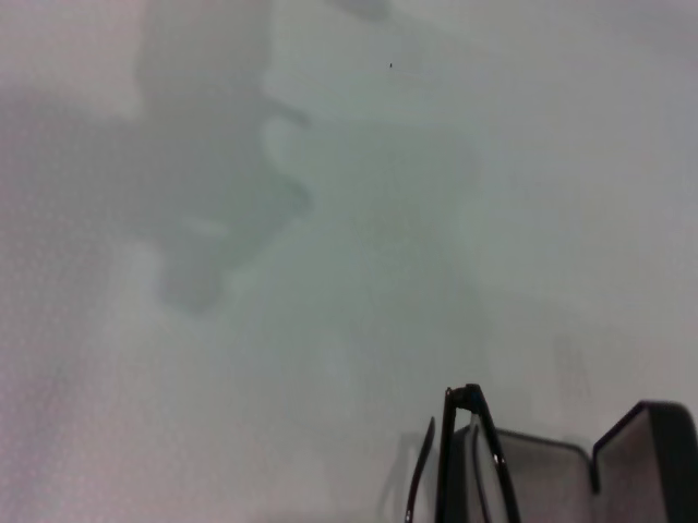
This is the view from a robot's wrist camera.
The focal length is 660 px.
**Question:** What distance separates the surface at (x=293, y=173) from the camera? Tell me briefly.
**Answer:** About 0.287 m.

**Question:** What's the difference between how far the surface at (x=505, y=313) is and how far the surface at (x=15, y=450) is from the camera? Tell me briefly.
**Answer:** Around 0.109 m, I think.

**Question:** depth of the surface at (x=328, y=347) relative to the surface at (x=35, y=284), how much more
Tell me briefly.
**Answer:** by 0.037 m

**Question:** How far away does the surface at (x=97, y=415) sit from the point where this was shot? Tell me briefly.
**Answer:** I'd estimate 0.210 m.

